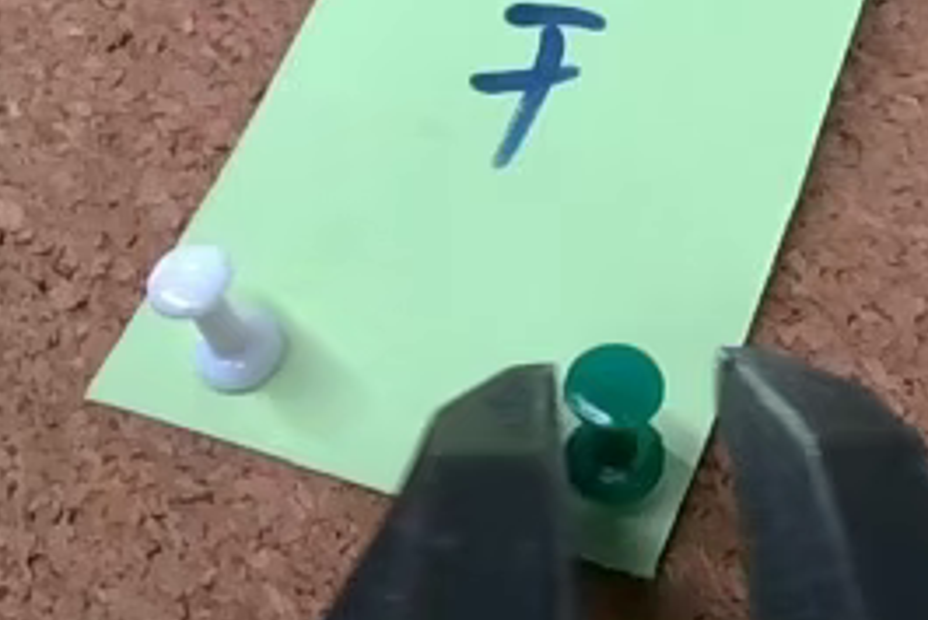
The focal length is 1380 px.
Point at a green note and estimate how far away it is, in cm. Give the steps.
Position in the image: (435, 239)
Edge pixels: (284, 66), (777, 235)
Span in the image = sqrt((777 - 284)**2 + (235 - 66)**2) = 521 px
Physical span ~ 5.0 cm
Depth = focal length * physical span / span in the image = 1380 * 5.0 / 521 = 13.2 cm
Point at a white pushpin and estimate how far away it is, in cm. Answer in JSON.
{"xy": [239, 338], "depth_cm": 11.3}
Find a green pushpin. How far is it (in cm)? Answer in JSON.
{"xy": [614, 390], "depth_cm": 9.7}
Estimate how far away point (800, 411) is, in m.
0.087
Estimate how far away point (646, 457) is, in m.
0.103
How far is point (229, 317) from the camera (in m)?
0.111
